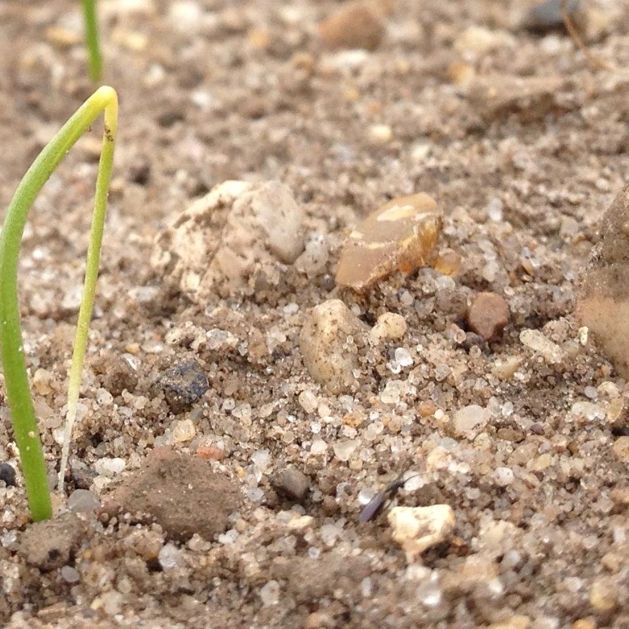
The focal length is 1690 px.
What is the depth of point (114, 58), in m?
0.220
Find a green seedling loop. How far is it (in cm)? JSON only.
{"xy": [10, 292], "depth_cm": 15.0}
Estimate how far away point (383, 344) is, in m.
0.169
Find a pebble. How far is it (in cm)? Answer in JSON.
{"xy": [230, 239], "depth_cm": 17.6}
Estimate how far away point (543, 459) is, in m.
0.158
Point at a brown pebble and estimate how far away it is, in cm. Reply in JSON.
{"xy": [177, 495], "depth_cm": 15.9}
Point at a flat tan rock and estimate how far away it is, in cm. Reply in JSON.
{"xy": [391, 241], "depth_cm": 17.4}
